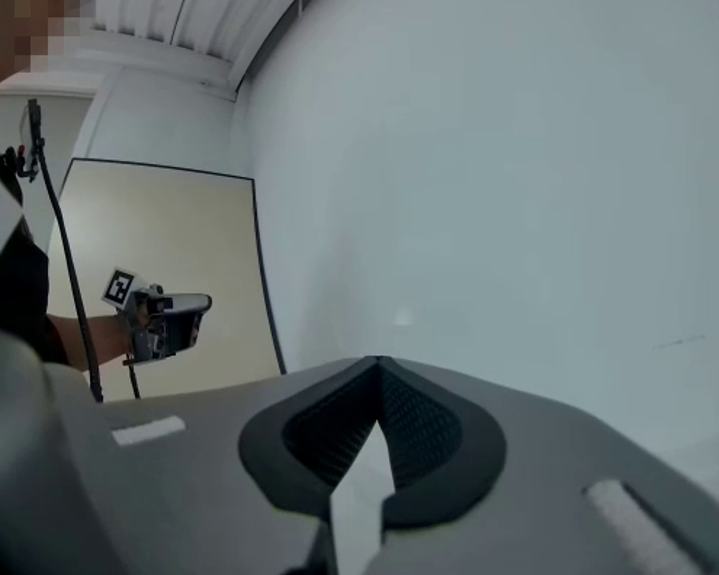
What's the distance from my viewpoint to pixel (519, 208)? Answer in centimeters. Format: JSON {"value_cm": 28.4}
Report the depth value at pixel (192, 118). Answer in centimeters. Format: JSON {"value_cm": 106.1}
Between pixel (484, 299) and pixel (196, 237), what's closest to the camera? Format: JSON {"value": "pixel (484, 299)"}
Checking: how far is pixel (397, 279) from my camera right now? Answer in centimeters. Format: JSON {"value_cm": 47.9}
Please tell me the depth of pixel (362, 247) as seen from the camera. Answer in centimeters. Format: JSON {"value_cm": 54.0}
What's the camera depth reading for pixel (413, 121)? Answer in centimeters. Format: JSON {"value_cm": 38.5}
